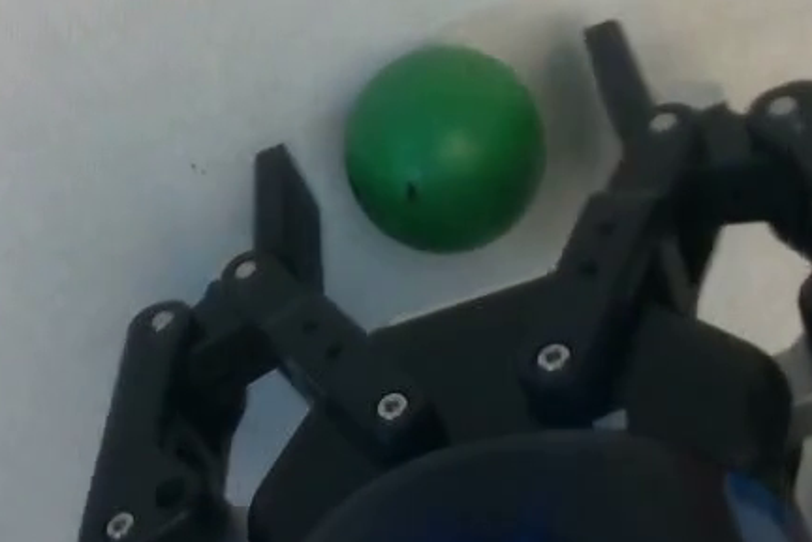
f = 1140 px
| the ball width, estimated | 42 mm |
